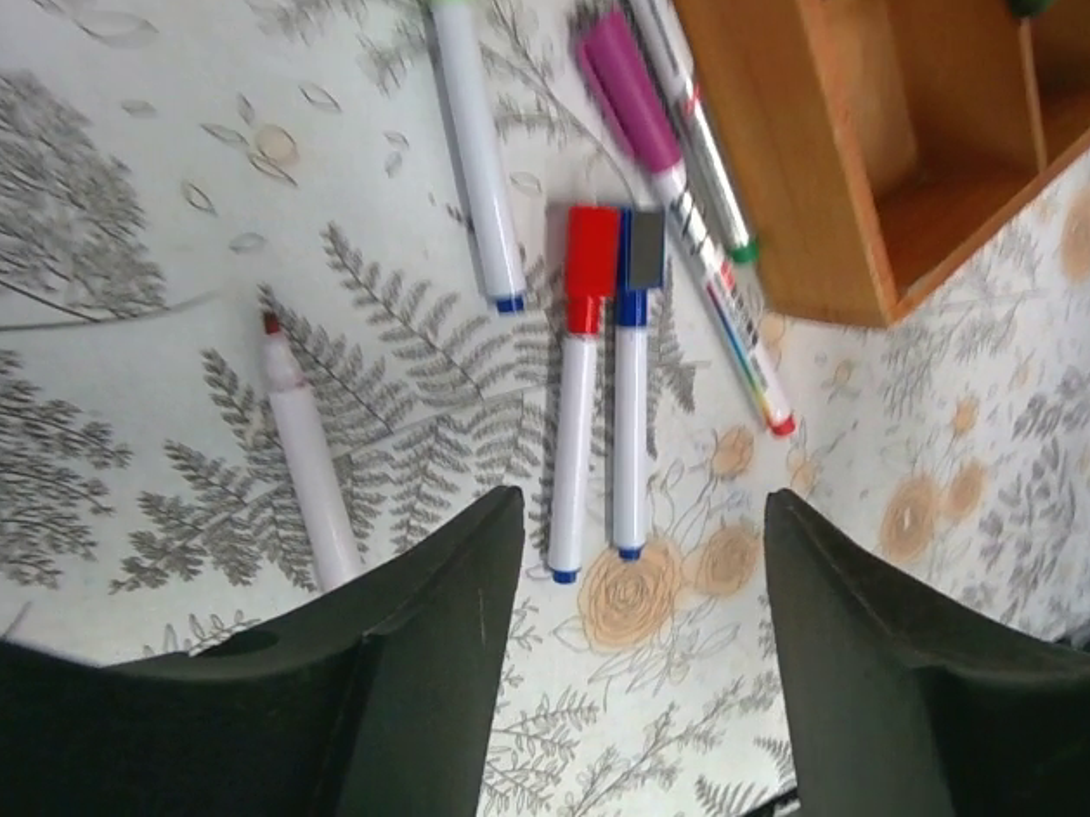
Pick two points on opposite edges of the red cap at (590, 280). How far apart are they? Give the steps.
Actual size ≈ 3.3 cm
Edges: (587, 333), (595, 206)
Apparent size = √((595 - 587)² + (333 - 206)²) = 127 px
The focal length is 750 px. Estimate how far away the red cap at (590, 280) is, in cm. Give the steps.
Distance from the camera = focal length × actual size / apparent size = 750 × 3.3 / 127 = 19.5 cm
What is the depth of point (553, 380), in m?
0.209
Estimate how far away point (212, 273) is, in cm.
15.5
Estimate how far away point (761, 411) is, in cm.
25.1
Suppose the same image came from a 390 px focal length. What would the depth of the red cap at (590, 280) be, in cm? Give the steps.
Distance from the camera = focal length × actual size / apparent size = 390 × 3.3 / 127 = 10.1 cm
